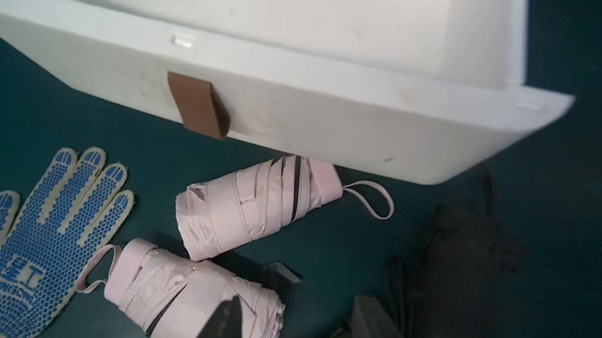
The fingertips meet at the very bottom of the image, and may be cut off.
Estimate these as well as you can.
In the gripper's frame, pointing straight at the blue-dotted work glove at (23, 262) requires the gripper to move down.
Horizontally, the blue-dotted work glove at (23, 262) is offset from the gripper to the left.
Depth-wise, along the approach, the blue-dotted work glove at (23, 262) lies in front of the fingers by 15.7 cm.
